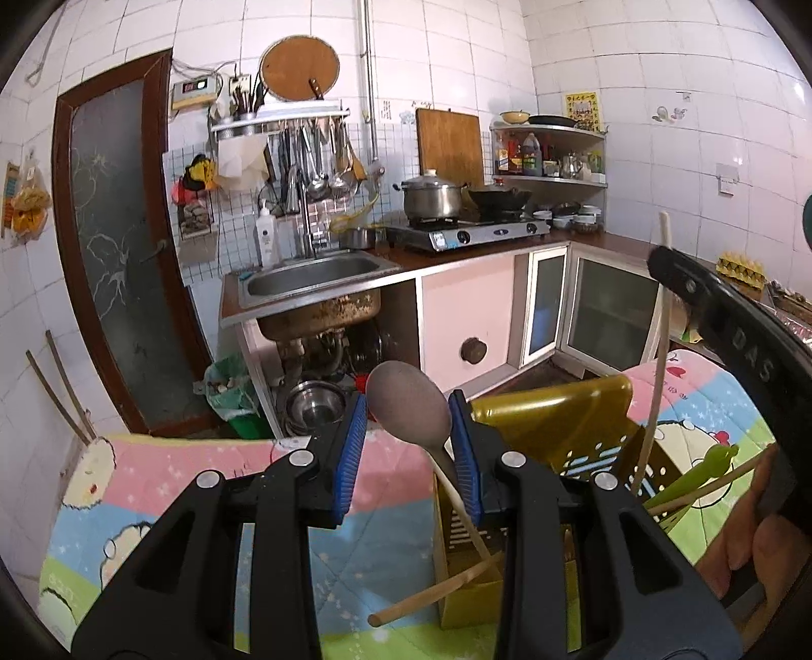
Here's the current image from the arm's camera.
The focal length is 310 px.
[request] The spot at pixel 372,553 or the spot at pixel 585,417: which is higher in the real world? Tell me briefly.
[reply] The spot at pixel 585,417 is higher.
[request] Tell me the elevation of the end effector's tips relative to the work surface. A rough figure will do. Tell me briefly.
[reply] The tips are 175 mm up.
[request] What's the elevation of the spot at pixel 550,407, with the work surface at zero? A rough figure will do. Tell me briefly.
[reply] It's 150 mm up.
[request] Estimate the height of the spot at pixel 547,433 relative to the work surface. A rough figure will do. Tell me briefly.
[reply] Its height is 134 mm.
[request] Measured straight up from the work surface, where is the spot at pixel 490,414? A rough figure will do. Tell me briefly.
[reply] Its height is 151 mm.
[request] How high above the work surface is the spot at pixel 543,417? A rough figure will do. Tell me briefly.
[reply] It's 146 mm up.
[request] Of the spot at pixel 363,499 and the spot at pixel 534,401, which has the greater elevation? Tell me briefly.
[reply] It's the spot at pixel 534,401.
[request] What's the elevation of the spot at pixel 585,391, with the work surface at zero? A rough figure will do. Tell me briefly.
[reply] Its height is 153 mm.
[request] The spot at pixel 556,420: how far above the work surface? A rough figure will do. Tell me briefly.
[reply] Its height is 142 mm.
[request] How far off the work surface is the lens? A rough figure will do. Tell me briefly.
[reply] The camera is at 266 mm.
